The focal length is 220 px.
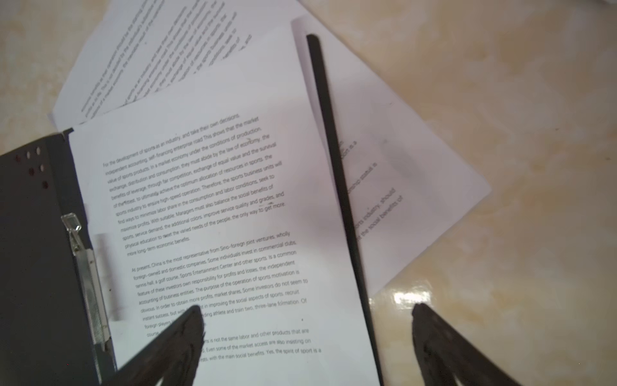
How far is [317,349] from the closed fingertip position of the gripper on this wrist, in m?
0.077

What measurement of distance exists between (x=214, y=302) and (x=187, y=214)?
67 millimetres

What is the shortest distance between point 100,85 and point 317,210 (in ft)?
0.688

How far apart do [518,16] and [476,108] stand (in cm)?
4.8

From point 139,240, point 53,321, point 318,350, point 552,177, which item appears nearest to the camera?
point 552,177

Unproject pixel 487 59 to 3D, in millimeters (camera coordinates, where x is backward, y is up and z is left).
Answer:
(-121, 71, -102)

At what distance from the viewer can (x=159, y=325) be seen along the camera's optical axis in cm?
17.9

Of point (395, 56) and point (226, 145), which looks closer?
point (395, 56)

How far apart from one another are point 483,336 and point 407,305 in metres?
0.045

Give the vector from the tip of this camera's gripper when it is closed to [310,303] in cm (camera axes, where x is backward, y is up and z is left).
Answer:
(-5.6, -2.1, -0.4)

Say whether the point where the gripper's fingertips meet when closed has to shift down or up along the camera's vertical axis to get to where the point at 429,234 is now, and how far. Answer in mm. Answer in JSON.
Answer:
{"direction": "up", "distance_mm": 27}

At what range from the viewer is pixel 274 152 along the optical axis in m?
0.150

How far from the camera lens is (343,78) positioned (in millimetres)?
138

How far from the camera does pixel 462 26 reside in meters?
0.122

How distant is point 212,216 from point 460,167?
169 millimetres

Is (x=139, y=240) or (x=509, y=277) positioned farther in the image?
(x=139, y=240)

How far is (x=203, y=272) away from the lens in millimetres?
168

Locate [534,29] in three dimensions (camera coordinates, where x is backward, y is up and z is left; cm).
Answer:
(-11.5, 8.3, -12.2)

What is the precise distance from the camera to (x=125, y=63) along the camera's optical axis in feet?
0.574

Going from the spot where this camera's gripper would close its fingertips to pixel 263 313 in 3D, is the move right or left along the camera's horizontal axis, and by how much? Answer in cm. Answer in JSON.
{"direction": "left", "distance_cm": 3.1}

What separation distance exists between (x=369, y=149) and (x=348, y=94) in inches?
1.40

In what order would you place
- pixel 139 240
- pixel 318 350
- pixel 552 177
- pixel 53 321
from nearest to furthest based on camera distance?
1. pixel 552 177
2. pixel 318 350
3. pixel 139 240
4. pixel 53 321

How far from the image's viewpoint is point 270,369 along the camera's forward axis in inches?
6.30

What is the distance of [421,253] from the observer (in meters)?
0.134

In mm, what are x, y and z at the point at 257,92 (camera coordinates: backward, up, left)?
(-150, 66, 34)

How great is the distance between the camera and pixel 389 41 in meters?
0.131

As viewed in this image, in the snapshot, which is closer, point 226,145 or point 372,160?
point 372,160
